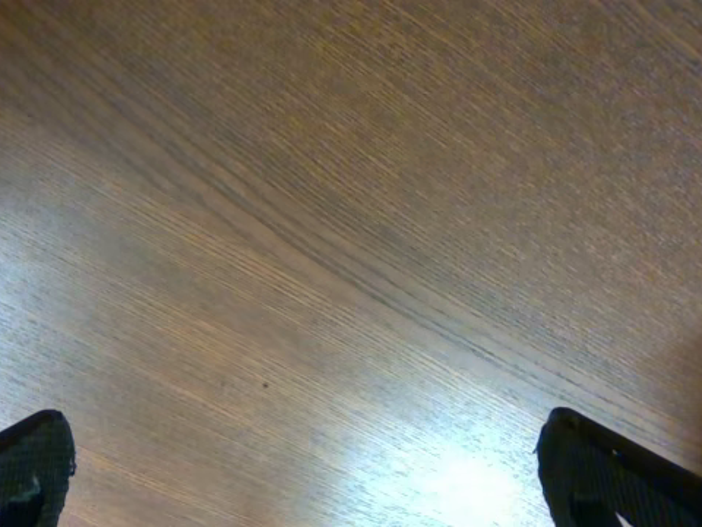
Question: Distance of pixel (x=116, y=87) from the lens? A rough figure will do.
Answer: around 0.21 m

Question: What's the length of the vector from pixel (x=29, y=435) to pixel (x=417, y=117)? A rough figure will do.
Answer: around 0.19 m

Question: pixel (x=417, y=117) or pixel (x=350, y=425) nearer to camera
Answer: pixel (x=417, y=117)

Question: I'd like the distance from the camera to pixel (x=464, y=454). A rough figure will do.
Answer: around 0.29 m

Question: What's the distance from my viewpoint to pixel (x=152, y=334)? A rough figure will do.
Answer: around 0.25 m

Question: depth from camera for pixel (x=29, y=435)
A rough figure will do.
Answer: around 0.08 m

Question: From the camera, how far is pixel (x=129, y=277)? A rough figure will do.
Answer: around 0.24 m

